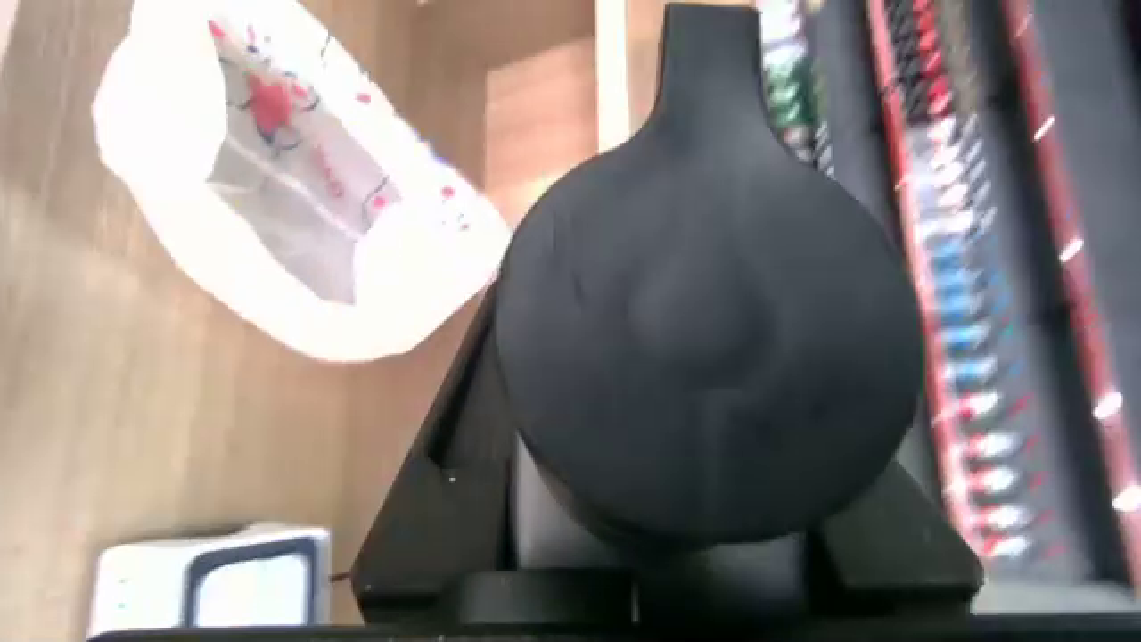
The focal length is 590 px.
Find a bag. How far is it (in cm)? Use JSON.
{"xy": [311, 213], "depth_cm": 52.8}
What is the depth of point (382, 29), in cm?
65.3
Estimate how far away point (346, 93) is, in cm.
41.2
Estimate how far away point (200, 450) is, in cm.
42.0
